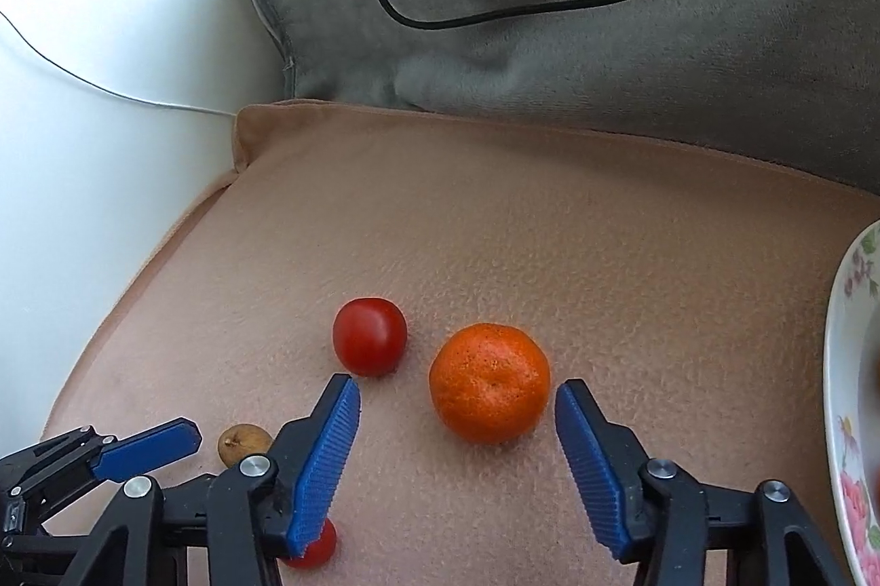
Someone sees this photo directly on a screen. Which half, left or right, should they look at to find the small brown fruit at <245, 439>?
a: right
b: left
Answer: b: left
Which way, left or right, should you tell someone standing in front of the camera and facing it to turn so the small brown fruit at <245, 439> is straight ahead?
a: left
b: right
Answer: b: right
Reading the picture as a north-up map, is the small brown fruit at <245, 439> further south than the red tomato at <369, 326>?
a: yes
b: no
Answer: a: yes
